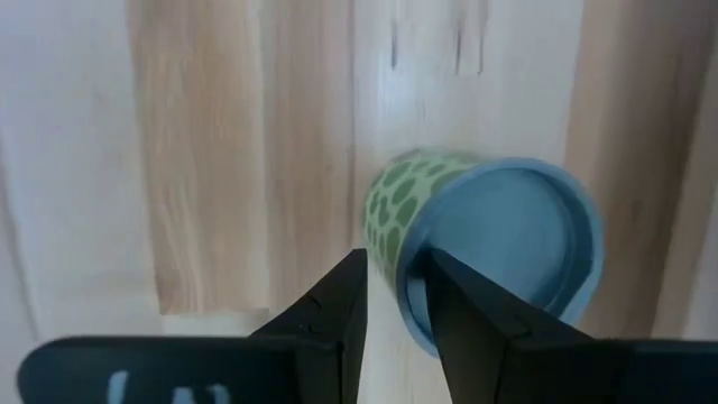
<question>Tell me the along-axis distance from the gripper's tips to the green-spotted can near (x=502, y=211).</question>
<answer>0.010 m ahead.</answer>
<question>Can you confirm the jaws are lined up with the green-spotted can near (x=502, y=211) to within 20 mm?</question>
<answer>No.</answer>
